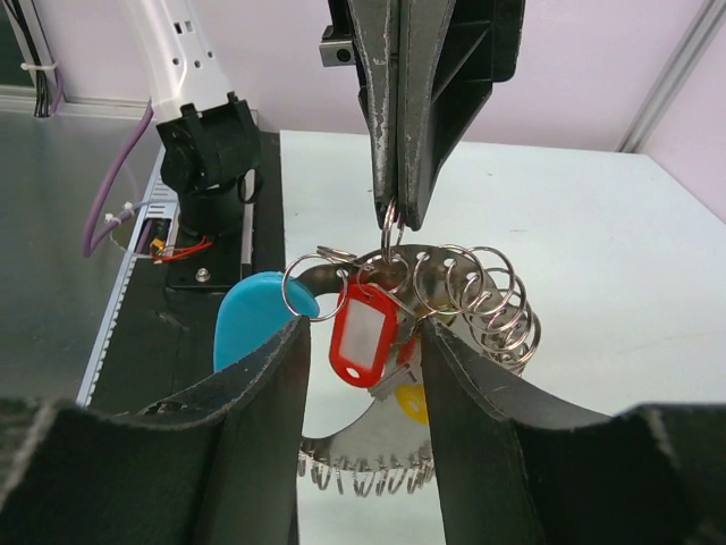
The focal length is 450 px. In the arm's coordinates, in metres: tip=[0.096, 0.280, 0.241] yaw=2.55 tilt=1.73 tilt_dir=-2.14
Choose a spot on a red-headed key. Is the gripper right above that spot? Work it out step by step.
Red-headed key: pixel (366, 323)
Where the gripper would land: (361, 340)
Offset right in the picture ≈ 0.001 m
Offset up in the picture ≈ 0.004 m
Picture right, in the arm's axes = (cos(yaw), sin(yaw)) = (cos(2.55), sin(2.55)) = (-0.830, 0.558)
Picture up, in the arm's axes = (-sin(yaw), cos(yaw)) = (-0.558, -0.830)
Move = offset right × picture right + offset up × picture up = 0.001 × (-0.830, 0.558) + 0.004 × (-0.558, -0.830) = (-0.003, -0.003) m
New position = tip + move = (0.096, 0.280) + (-0.003, -0.003) = (0.093, 0.277) m
Distance to move = √((-0.003)² + (-0.003)²) = 0.004 m
Lined up (within 0.02 m)? 0.004 < 0.02, so yes
